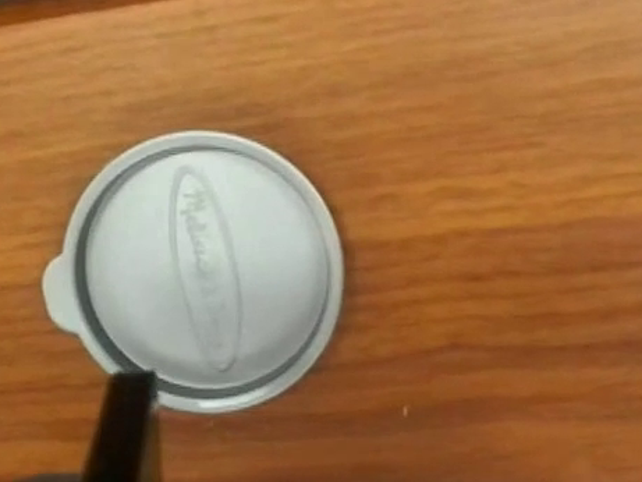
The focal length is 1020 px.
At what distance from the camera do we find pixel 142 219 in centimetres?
23.3

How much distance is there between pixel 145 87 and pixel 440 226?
0.241ft

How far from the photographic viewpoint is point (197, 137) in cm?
22.4

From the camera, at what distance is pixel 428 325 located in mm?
236

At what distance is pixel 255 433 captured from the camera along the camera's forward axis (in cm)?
24.4

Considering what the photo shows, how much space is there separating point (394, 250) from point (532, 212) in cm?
3.1

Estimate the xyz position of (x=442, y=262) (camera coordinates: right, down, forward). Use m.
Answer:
(0.027, 0.005, 0.233)

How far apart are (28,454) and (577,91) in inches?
6.11

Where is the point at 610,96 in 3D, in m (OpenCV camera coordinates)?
(0.062, -0.031, 0.225)

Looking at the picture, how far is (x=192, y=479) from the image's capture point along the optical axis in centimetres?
24.6

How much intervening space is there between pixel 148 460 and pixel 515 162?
126 mm

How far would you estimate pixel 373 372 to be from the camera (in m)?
0.24

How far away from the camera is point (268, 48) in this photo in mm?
227

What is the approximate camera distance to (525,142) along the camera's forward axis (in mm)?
228

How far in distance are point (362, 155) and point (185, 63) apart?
0.04 meters

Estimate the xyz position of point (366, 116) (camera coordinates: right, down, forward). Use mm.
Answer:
(10, -27, 229)

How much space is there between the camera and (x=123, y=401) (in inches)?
5.53

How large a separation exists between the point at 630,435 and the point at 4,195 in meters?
0.16
